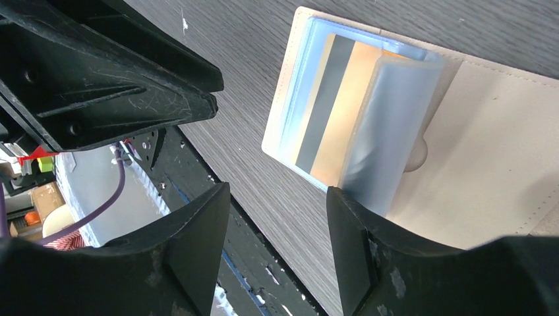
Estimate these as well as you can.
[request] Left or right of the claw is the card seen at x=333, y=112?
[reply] right
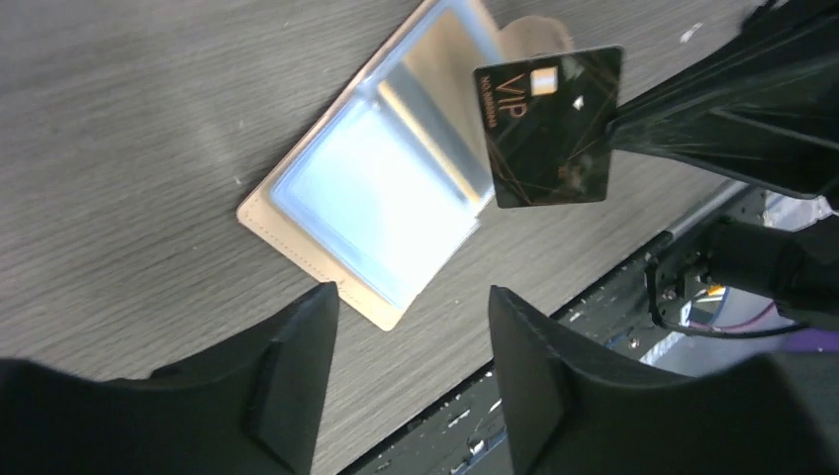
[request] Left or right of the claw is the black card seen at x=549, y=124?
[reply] right
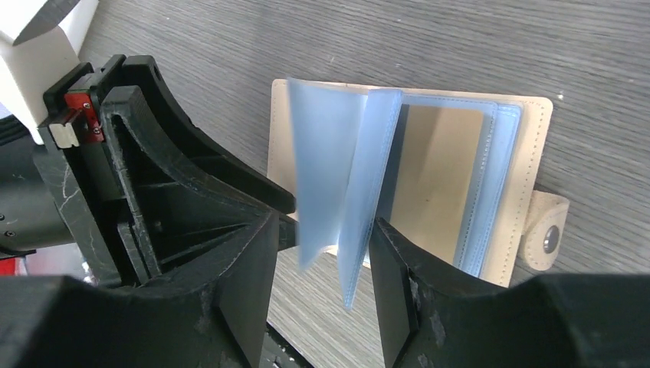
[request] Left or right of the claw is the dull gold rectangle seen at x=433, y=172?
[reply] right
